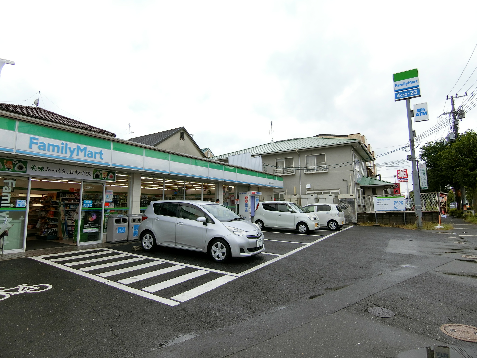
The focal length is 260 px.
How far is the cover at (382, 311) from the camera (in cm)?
365.9
